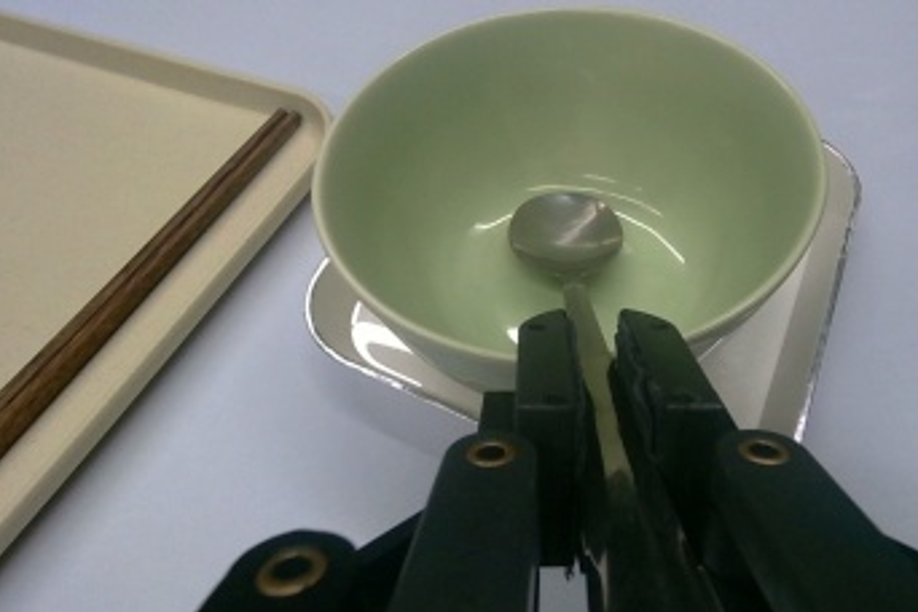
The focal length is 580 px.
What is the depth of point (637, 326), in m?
0.097
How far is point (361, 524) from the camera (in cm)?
15.8
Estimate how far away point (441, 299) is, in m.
0.177
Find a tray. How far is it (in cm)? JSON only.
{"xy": [111, 124], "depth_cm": 25.0}
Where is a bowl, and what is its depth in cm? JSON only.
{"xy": [605, 103], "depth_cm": 18.6}
